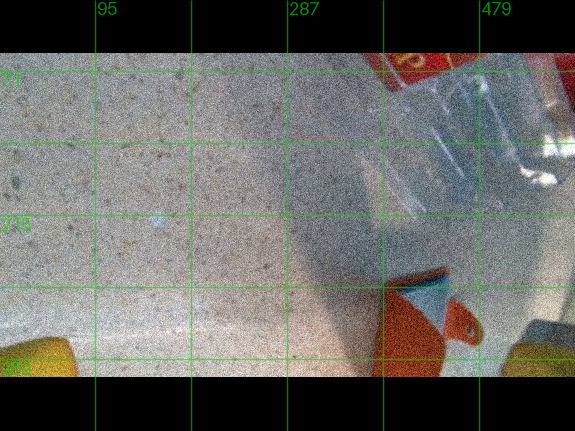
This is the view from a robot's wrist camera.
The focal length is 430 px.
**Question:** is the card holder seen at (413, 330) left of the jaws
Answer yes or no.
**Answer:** No.

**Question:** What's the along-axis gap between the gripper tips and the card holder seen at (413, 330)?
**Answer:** 15.5 cm.

